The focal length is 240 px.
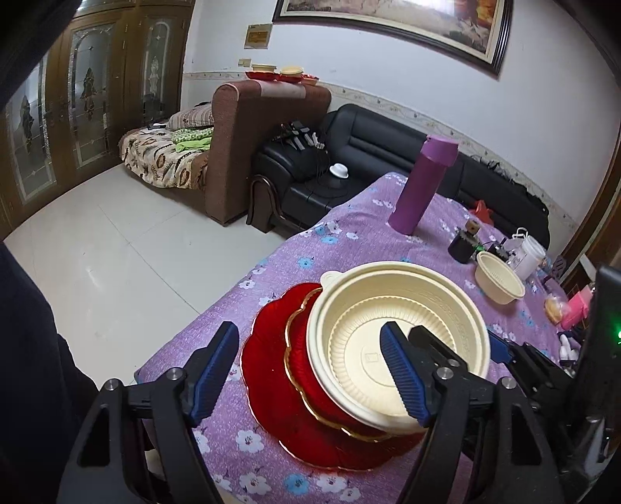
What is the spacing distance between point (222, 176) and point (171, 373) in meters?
1.371

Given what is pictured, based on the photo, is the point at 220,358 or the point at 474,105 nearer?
the point at 220,358

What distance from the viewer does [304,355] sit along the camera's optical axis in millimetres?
181

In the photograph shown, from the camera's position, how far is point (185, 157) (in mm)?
1343

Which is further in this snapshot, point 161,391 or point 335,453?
point 335,453

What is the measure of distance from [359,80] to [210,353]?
202.0 cm

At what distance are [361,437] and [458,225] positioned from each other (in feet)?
2.121

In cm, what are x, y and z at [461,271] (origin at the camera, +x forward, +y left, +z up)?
(43.1, -32.0, -2.3)

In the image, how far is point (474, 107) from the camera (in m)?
1.119

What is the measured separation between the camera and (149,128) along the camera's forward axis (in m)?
1.707

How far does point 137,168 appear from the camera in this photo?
161.4 cm

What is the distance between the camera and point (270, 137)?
1.306 metres

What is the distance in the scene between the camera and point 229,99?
3.095 ft

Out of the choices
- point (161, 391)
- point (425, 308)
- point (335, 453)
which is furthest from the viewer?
point (425, 308)

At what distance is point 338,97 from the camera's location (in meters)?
1.591

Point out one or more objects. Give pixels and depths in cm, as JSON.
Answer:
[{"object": "red plates", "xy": [278, 392], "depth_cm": 17.6}]

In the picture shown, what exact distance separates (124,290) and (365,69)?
221.4 cm

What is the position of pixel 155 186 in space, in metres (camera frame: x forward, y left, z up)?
(1.703, 1.357, 0.656)
